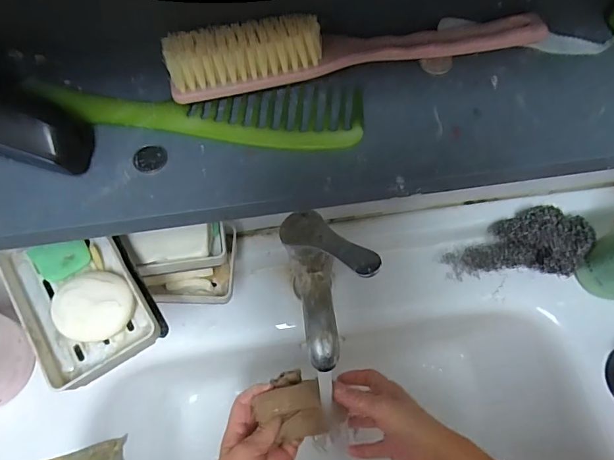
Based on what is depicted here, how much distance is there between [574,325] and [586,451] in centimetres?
14.1

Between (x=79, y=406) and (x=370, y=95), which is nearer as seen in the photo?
(x=370, y=95)

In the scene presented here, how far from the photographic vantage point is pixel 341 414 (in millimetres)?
473

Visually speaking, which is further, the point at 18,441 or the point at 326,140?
the point at 18,441

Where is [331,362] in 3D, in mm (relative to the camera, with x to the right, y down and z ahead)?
(23, 124, 401)

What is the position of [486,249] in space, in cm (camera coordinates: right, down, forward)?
(21.7, 2.4, 51.9)

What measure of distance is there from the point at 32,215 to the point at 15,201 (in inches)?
0.56

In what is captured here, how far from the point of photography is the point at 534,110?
0.256 m

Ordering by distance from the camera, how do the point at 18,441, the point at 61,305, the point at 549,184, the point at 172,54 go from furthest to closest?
the point at 549,184, the point at 18,441, the point at 61,305, the point at 172,54

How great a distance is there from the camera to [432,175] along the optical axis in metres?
0.242

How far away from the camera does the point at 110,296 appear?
32.1 centimetres

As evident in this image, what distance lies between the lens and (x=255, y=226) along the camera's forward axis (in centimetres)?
52.8

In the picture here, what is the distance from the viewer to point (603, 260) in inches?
18.91

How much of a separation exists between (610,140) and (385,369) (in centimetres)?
43.2

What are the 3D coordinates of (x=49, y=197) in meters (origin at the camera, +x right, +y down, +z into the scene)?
(-0.139, -0.017, 0.238)

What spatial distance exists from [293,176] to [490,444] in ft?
1.620

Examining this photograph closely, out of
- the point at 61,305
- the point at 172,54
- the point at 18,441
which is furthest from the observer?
the point at 18,441

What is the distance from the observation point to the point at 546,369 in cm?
51.6

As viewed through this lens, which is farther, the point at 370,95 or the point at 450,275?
the point at 450,275

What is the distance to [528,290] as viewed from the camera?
527mm

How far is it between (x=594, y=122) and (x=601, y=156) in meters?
0.022

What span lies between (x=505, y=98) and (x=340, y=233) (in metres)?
0.295

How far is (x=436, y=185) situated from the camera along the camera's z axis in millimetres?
243
